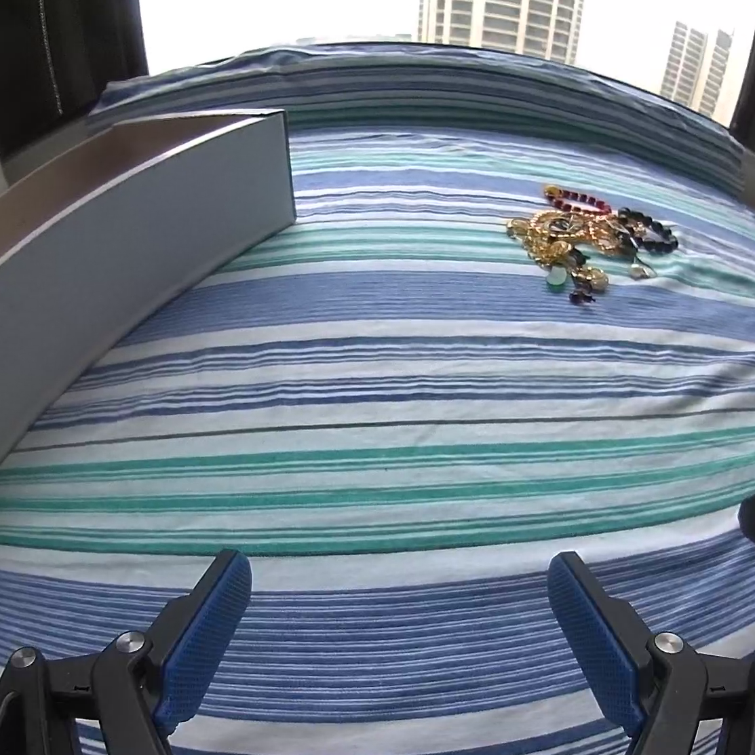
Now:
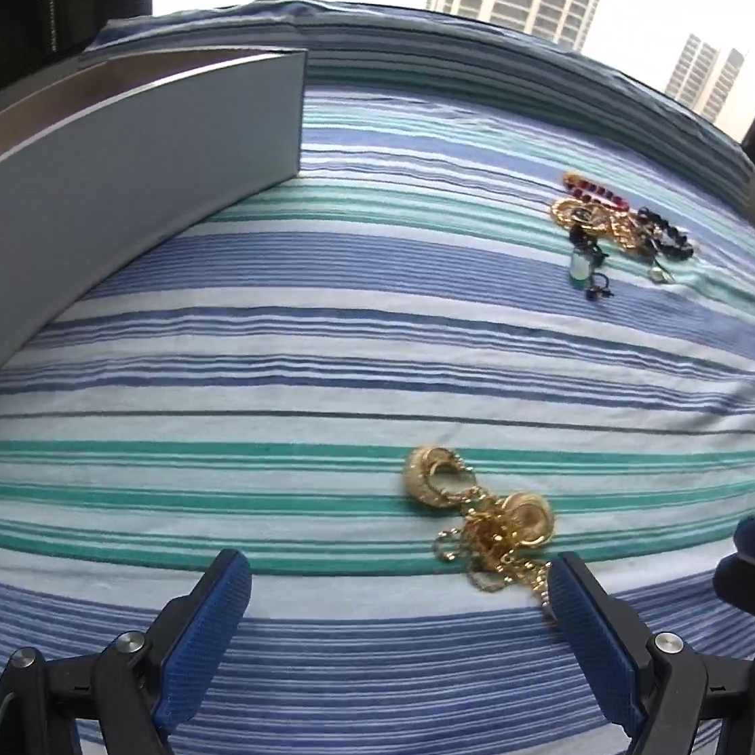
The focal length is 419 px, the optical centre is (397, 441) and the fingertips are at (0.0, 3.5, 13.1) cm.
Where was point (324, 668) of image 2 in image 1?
[317, 631]
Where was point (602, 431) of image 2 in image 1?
[573, 421]
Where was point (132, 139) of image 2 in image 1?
[144, 209]
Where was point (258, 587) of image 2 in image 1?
[264, 570]
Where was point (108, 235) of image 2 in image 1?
[133, 291]
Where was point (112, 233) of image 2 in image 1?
[137, 290]
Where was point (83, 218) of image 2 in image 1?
[110, 279]
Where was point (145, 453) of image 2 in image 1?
[174, 467]
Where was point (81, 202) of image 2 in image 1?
[107, 266]
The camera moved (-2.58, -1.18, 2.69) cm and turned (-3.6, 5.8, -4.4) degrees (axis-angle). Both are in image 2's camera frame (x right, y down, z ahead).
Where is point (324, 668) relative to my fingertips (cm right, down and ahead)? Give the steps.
In image 1: (317, 631)
Lens distortion: too large to triangulate
Depth ≈ 11.2 cm
Right of the camera ≈ -2.2 cm
Down from the camera ≈ 6.9 cm
From the fingertips = (right, down, depth) - fingertips = (-2.2, 6.9, 11.2) - (0.0, 3.5, 13.1) = (-2.2, 3.4, -1.9) cm
Would the fingertips close on that exact spot? no
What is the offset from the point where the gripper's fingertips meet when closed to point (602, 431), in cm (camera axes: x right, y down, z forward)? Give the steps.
In image 1: (573, 421)
Lens distortion: too large to triangulate
Depth ≈ 17.5 cm
Right of the camera ≈ 9.3 cm
Down from the camera ≈ -0.5 cm
From the fingertips = (right, down, depth) - fingertips = (9.3, -0.5, 17.5) - (0.0, 3.5, 13.1) = (9.3, -4.0, 4.4) cm
Would the fingertips close on that exact spot? no
